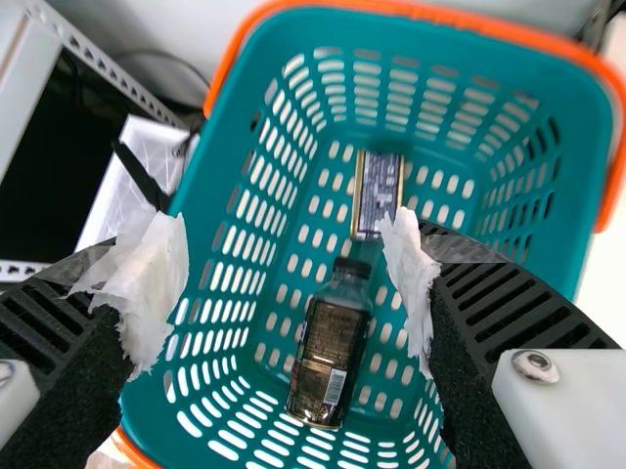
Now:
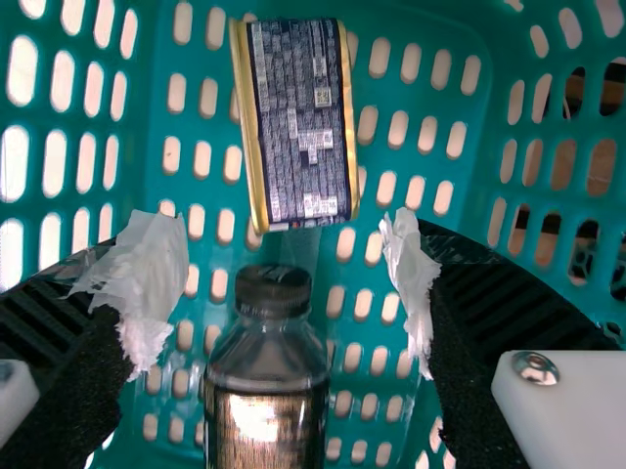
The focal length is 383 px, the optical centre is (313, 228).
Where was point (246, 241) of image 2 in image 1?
[340, 252]
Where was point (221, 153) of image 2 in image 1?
[337, 207]
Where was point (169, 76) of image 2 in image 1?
[322, 169]
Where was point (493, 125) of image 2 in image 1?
[476, 213]
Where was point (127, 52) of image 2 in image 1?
[310, 156]
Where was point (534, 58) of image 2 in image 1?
[492, 182]
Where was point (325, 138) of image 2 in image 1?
[388, 197]
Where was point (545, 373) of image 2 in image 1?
on the gripper
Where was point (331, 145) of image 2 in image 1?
[390, 201]
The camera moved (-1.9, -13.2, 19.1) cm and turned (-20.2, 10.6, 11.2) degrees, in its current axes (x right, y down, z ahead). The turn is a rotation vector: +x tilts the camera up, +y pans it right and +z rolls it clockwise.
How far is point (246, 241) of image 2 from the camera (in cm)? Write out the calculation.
In image 1: (340, 252)
Lens distortion: small
Corrected for the turn = (340, 252) rotated by (20.2, -10.6, -11.2) degrees = (259, 115)
Disparity in y = 115 − 241 = -126 px
Pixels from centre = 115 − 228 = -113 px
Depth = (focal length × move down − pixels from centre × move ahead) / disparity = (383 × (-13.2) − (-113) × 19.1) / (-126) = (-5055.6 − (-2158.3)) / (-126) = -2897.3 / (-126) = 23.0 cm
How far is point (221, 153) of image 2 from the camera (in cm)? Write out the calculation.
In image 1: (337, 207)
Lens distortion: small
Corrected for the turn = (337, 207) rotated by (20.2, -10.6, -11.2) degrees = (245, 65)
Disparity in y = 65 − 153 = -88 px
Pixels from centre = 65 − 228 = -163 px
Depth = (focal length × move down − pixels from centre × move ahead) / disparity = (383 × (-13.2) − (-163) × 19.1) / (-88) = (-5055.6 − (-3113.3)) / (-88) = -1942.3 / (-88) = 22.1 cm
